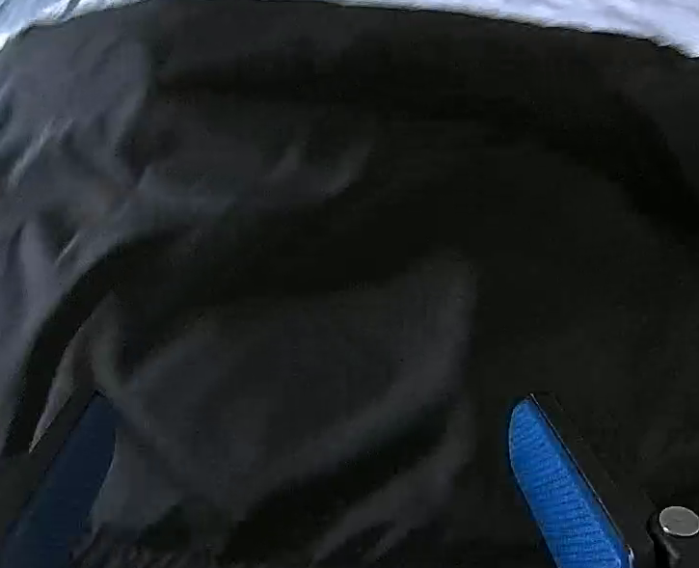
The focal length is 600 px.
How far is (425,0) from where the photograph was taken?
44.1 cm

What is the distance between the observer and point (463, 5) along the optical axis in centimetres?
42.4

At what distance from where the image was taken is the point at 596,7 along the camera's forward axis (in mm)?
382

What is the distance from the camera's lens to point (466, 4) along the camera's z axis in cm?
42.3
